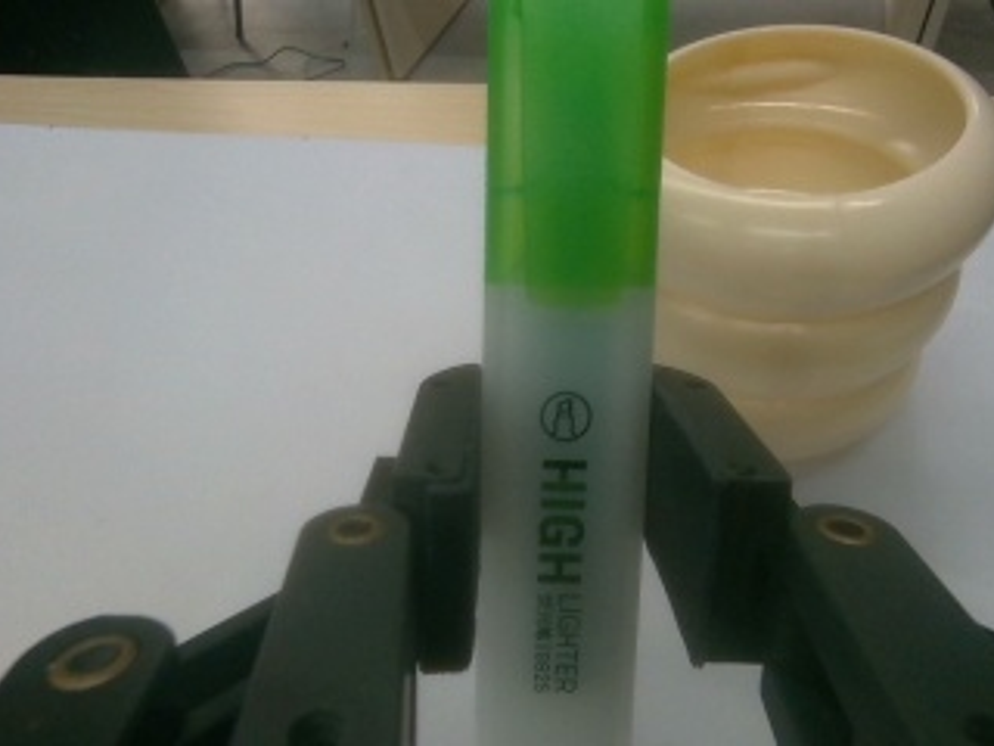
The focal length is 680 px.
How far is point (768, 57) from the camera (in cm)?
19.9
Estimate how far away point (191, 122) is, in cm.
45.5
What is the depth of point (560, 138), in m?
0.081
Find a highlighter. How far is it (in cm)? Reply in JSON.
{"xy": [576, 104], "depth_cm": 8.0}
